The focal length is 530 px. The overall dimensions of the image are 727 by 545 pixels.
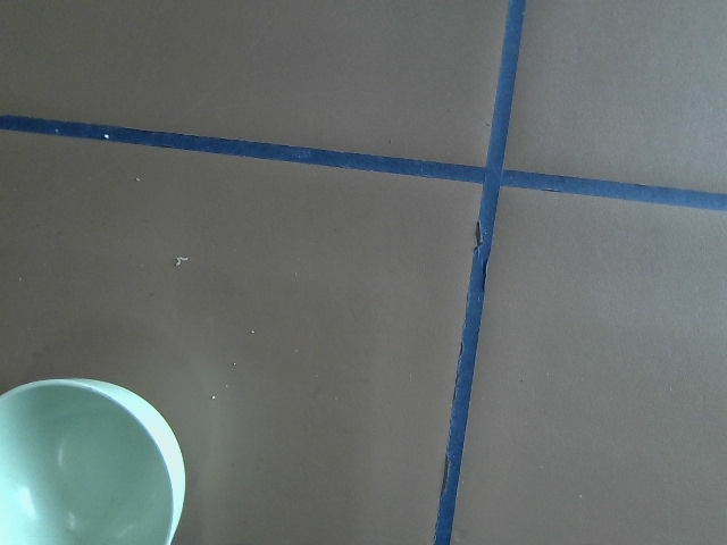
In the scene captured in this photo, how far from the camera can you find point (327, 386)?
1.115 feet

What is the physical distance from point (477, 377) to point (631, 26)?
23.4cm

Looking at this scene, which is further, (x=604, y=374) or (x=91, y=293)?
(x=91, y=293)

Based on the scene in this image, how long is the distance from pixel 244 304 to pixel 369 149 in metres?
0.128

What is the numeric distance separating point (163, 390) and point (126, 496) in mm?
71

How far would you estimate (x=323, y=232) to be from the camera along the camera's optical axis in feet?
1.102

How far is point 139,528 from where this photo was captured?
33.4 centimetres

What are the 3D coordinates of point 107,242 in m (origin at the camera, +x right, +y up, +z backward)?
(-0.170, 0.019, -0.347)

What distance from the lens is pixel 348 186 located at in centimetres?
33.3

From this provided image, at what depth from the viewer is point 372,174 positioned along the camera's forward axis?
0.332m

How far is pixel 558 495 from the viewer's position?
33.1 cm

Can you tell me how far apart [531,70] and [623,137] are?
69 millimetres

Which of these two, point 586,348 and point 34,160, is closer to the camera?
point 586,348

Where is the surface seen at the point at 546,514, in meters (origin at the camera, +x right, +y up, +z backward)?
(0.115, -0.155, -0.332)

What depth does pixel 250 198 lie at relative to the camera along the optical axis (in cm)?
33.9

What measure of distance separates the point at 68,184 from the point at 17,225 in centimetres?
4.6

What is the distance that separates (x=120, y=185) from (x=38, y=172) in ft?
0.192

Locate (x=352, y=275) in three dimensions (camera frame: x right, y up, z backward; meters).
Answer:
(-0.008, -0.003, -0.336)

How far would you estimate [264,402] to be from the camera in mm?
344

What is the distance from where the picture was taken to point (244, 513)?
1.143ft
